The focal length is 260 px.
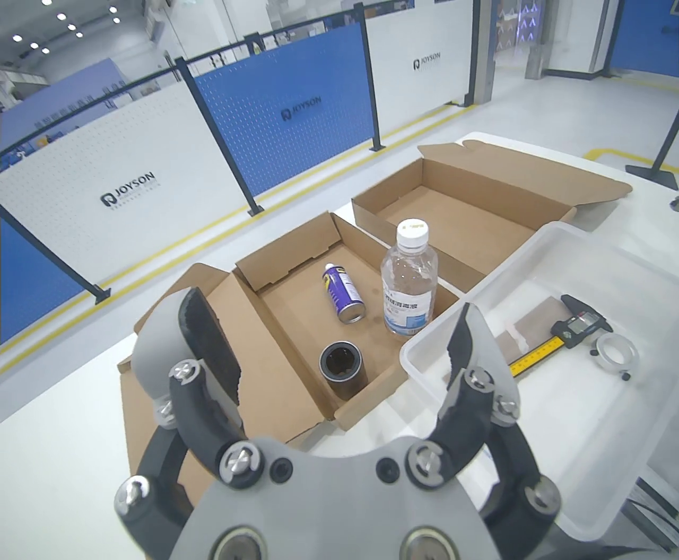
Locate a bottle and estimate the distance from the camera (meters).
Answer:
(410, 281), 0.269 meters

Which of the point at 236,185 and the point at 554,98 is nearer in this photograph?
the point at 236,185

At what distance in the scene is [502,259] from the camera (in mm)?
425

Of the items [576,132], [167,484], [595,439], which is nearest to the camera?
[167,484]

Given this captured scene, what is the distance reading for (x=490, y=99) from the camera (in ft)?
9.469

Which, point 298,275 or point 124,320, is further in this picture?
point 124,320

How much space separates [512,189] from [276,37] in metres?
2.408

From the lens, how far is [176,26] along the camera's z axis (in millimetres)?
2001

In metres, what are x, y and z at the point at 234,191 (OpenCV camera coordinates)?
(-0.886, -0.892, 2.226)

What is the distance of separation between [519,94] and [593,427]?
13.222 feet

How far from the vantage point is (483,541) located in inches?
1.81

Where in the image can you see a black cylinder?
(344, 369)

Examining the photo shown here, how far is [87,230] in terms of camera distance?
1.788 meters

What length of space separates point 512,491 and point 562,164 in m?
0.776

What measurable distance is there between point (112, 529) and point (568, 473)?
542 millimetres

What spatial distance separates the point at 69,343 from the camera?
1783mm

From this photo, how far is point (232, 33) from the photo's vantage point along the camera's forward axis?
2074mm

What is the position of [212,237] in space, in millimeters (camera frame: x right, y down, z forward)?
(-1075, -476, 2221)

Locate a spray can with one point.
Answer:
(344, 294)

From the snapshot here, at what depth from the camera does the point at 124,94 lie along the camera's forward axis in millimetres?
1577
